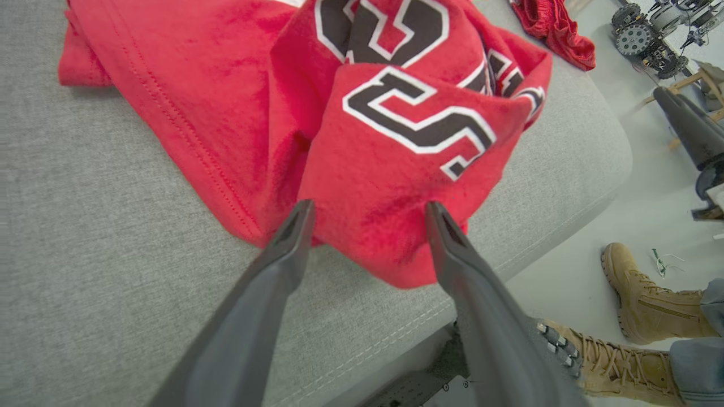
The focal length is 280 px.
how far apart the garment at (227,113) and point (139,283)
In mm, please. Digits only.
92
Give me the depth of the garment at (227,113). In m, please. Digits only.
0.145
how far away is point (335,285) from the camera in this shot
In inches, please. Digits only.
6.3
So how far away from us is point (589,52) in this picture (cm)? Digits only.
40.1
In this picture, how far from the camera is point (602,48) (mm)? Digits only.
1814
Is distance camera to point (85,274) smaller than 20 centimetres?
Yes
